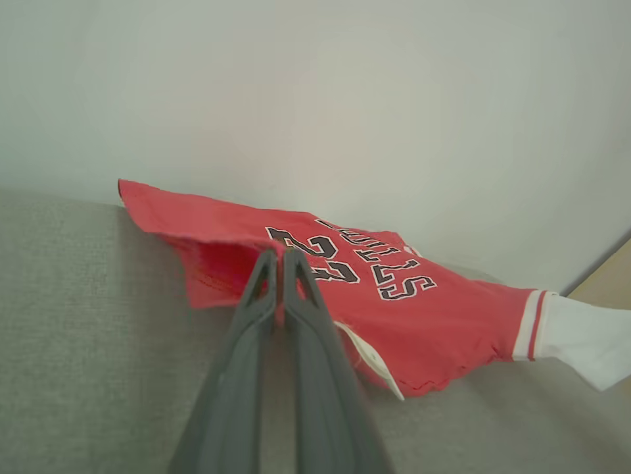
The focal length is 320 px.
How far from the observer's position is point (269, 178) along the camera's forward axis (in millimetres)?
465

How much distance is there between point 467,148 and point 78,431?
608 mm

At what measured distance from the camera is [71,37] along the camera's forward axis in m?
0.286

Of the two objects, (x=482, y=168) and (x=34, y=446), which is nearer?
(x=34, y=446)

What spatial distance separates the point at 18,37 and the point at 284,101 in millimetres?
289

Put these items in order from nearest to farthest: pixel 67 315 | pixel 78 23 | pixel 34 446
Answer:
1. pixel 34 446
2. pixel 67 315
3. pixel 78 23

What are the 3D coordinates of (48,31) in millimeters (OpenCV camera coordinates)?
(-261, -204, 276)

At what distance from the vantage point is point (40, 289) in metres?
0.159

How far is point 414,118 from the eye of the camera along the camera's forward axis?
498 mm

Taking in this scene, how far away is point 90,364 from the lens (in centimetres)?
14.1

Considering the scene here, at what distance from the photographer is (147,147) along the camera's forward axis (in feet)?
1.218

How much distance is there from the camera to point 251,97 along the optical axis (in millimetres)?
394

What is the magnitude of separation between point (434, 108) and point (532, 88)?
177mm

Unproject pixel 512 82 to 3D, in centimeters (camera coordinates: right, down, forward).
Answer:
(29.9, -23.6, 51.9)

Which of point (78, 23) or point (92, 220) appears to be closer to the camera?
point (92, 220)

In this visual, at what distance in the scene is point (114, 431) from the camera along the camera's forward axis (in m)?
0.123

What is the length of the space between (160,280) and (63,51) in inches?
10.82

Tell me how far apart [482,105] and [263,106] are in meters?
0.346

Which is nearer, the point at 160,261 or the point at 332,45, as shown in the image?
the point at 160,261

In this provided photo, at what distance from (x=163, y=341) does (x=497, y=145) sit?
0.603 m

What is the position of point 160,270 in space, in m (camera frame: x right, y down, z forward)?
(-0.116, 0.025, 0.224)

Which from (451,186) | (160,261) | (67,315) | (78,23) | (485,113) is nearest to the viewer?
(67,315)

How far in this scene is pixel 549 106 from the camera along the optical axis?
0.572m
